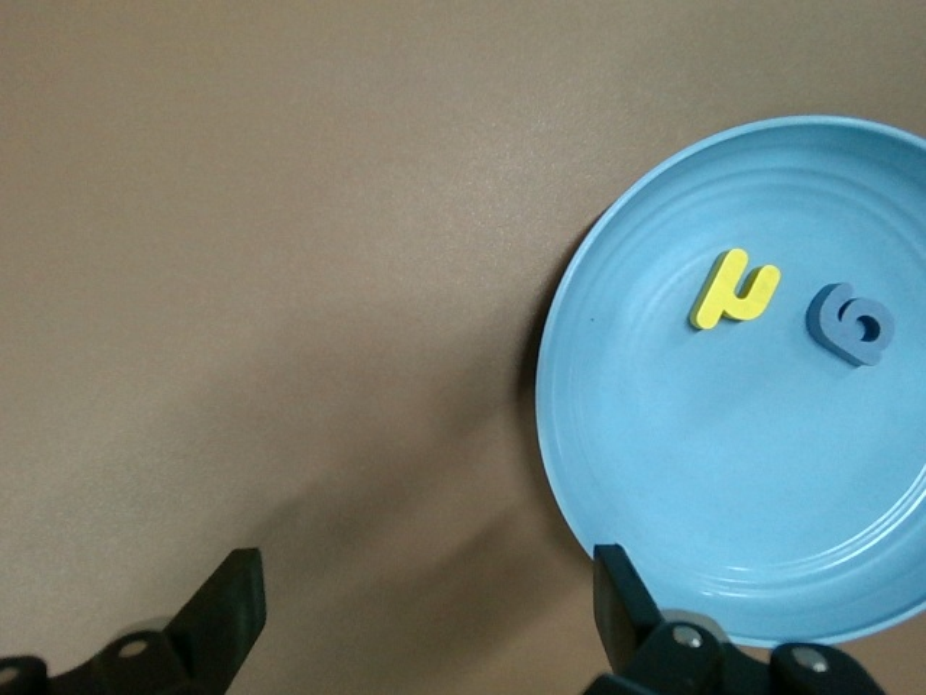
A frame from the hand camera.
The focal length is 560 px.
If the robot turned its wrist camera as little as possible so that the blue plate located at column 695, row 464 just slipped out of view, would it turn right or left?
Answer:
left
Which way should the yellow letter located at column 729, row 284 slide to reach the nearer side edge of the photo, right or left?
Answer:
right
